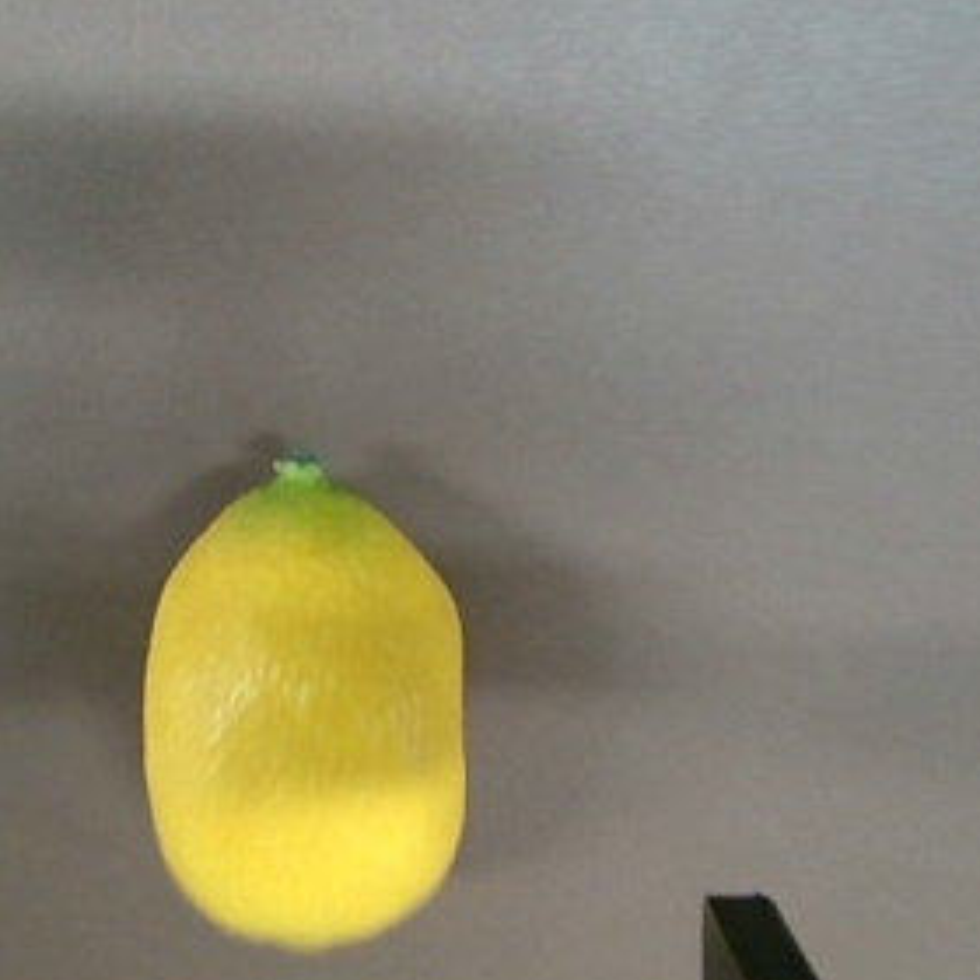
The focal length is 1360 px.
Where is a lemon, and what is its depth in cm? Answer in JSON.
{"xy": [306, 652], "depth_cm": 22.7}
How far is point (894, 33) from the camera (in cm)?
24.6
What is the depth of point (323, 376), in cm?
26.9
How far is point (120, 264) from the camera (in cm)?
26.6
